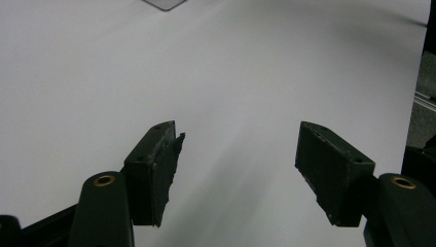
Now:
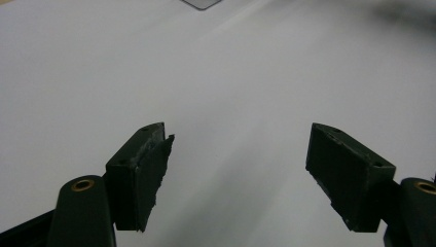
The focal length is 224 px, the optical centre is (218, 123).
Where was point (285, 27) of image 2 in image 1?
[253, 26]
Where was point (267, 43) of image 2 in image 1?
[234, 44]
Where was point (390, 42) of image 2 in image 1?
[357, 38]
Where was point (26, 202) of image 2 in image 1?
out of view
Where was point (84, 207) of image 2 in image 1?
on the gripper
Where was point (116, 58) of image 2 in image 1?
[72, 66]
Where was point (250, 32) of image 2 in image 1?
[216, 32]
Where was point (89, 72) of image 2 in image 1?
[42, 83]
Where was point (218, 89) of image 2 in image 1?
[182, 94]
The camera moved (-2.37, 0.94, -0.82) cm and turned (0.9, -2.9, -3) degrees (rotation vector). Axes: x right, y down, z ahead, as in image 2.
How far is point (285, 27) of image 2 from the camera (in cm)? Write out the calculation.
Match in image 1: (253, 26)
Lens distortion: small
Without the rotation = (253, 26) rotated by (-0.9, 2.9, 3) degrees = (269, 31)
Shift in x = 269 - 285 = -16 px
Pixels from centre = 269 - 218 = 51 px
Depth = (focal length * move right - pixels from centre * move ahead) / shift = (224 * (-2.37) - 51 * (-0.82)) / (-16) = (-530.88 - (-41.82)) / (-16) = -489.06 / (-16) = 30.6 cm
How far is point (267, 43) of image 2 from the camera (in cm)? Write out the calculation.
Match in image 1: (234, 44)
Lens distortion: small
Without the rotation = (234, 44) rotated by (-0.9, 2.9, 3) degrees = (249, 49)
Shift in x = 249 - 267 = -18 px
Pixels from centre = 249 - 218 = 31 px
Depth = (focal length * move right - pixels from centre * move ahead) / shift = (224 * (-2.37) - 31 * (-0.82)) / (-18) = (-530.88 - (-25.42)) / (-18) = -505.46 / (-18) = 28.1 cm
